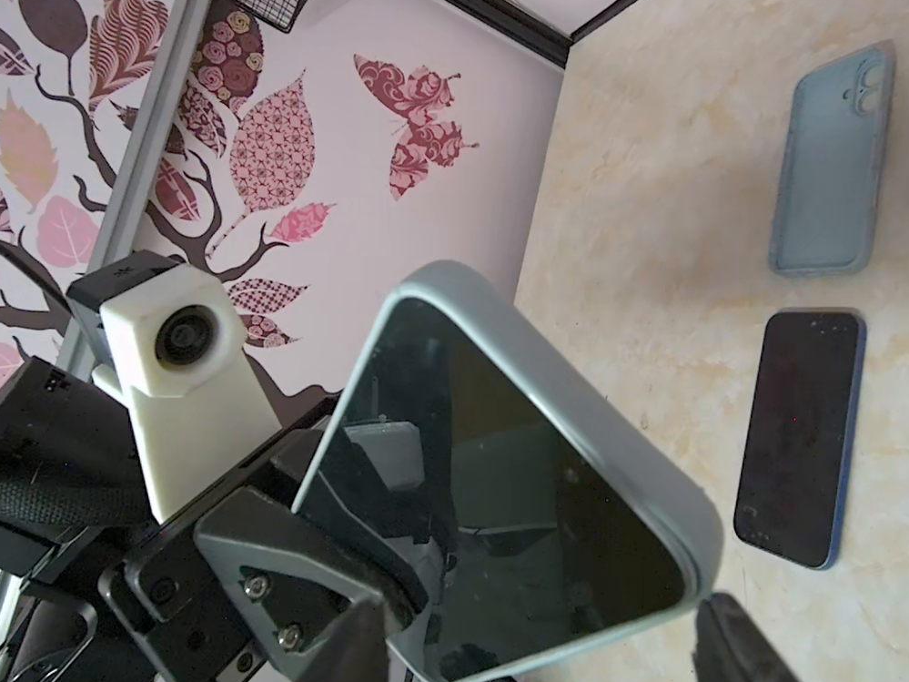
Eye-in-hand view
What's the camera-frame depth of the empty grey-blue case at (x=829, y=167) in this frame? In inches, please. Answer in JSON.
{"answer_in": 17.1}

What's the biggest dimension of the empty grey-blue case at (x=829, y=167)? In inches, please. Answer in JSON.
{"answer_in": 6.1}

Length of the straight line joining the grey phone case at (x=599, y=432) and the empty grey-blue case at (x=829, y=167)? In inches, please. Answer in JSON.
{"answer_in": 15.7}

